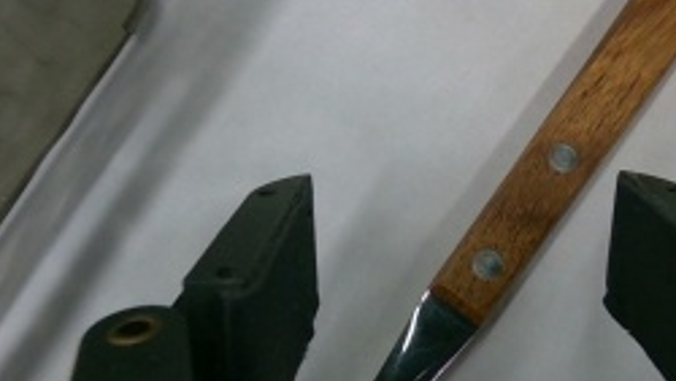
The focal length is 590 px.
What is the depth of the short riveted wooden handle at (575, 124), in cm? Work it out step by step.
Actual size ≈ 1.4 cm
Edges: (552, 108), (610, 149)
Apparent size = sqrt((610 - 552)^2 + (149 - 108)^2) = 71 px
Distance from the camera = focal length * actual size / apparent size = 590 * 1.4 / 71 = 11.6 cm
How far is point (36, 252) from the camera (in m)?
0.125
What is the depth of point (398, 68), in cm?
13.4
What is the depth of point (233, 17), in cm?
13.5
